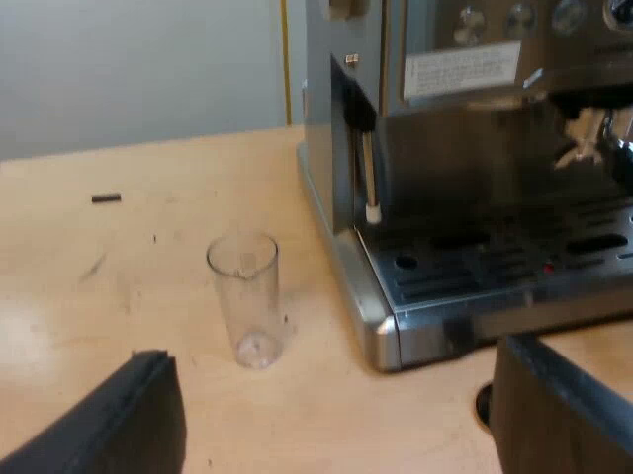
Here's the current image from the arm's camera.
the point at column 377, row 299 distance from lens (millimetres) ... 472
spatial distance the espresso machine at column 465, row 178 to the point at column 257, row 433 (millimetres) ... 281
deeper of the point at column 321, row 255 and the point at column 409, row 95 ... point at column 321, row 255
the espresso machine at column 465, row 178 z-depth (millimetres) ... 536
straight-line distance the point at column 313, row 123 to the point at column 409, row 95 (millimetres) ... 228
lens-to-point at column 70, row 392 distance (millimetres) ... 478
